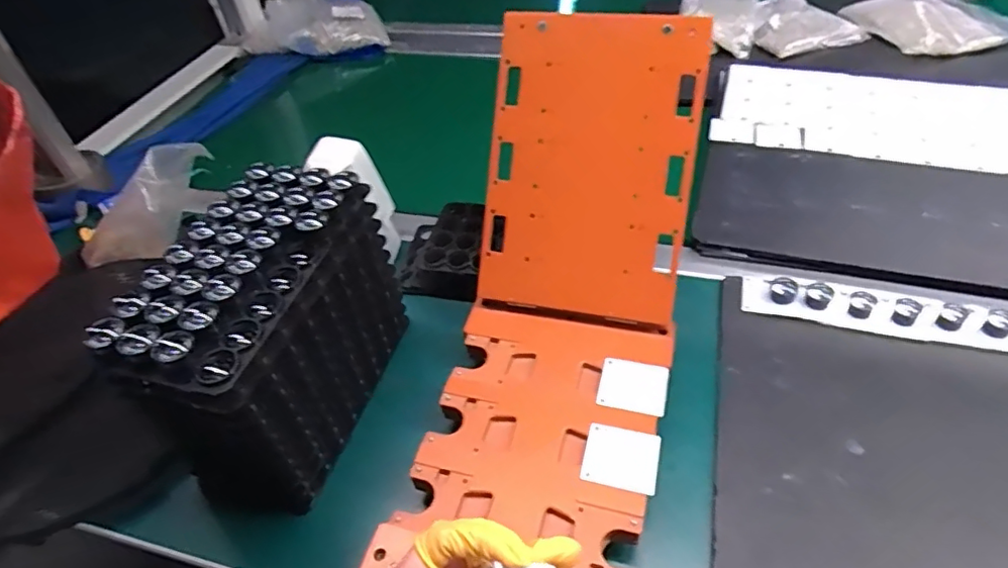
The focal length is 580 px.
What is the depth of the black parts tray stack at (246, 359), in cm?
43.7
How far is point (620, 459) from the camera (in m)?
0.403
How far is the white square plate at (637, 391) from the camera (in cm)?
44.2
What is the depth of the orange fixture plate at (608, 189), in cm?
46.7
